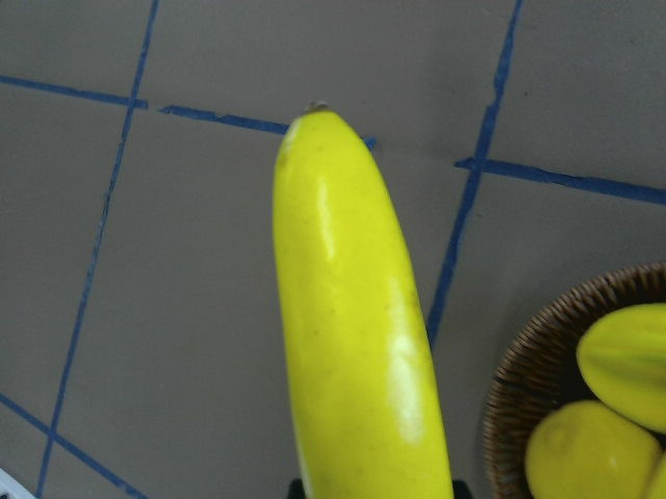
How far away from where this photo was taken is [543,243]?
0.35 metres

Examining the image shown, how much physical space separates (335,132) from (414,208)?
0.26m

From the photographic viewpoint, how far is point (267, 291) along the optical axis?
1.482 ft

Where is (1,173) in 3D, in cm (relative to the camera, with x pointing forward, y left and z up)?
(65.5, 45.5, 10.2)

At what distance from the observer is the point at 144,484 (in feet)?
1.65

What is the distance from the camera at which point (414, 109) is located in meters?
0.40

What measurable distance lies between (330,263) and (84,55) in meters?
0.61

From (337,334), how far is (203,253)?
0.40 m

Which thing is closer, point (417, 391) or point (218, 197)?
point (417, 391)

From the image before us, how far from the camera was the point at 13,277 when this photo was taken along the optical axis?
62.7 centimetres

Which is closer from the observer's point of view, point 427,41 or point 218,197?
point 427,41

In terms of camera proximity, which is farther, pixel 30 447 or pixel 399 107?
pixel 30 447

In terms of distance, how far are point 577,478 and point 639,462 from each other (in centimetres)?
3.3

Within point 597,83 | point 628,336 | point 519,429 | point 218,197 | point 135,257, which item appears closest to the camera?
point 628,336

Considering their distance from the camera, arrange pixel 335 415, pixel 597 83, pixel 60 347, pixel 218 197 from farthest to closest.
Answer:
pixel 60 347
pixel 218 197
pixel 597 83
pixel 335 415

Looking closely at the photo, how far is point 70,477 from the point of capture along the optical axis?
21.83 inches

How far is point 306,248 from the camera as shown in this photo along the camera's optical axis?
12.4cm

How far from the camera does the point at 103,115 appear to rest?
0.57 metres

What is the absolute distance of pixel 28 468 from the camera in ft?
1.93

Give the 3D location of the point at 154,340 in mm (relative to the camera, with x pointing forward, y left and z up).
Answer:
(510, 191, -98)

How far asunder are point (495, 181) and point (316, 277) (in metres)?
0.28

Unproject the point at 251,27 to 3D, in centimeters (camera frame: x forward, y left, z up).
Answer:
(48.2, 8.3, 22.1)

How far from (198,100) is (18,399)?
0.44 meters
